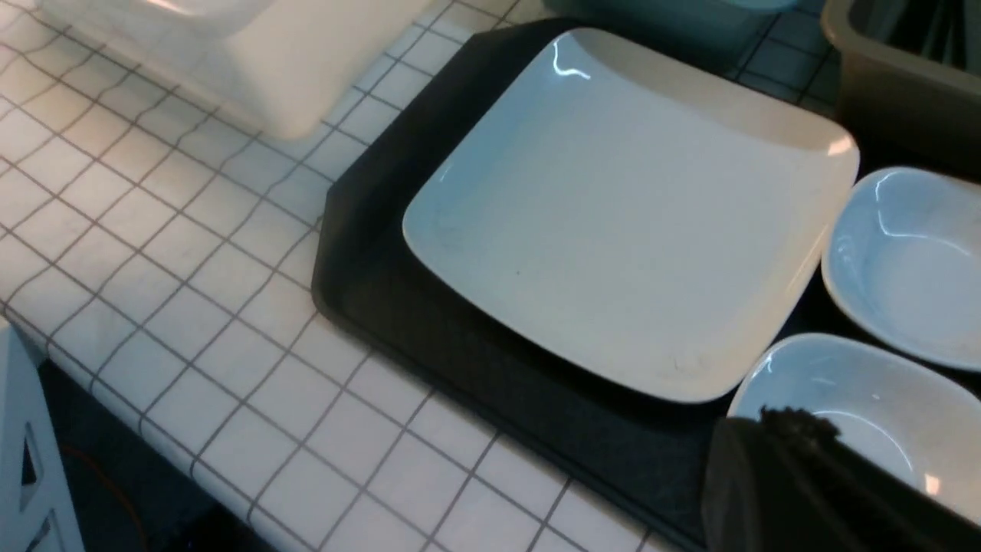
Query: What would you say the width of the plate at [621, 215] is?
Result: 25.0 cm
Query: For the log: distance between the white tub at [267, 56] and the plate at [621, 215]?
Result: 25.6 cm
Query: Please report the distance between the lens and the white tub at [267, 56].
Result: 45.2 cm
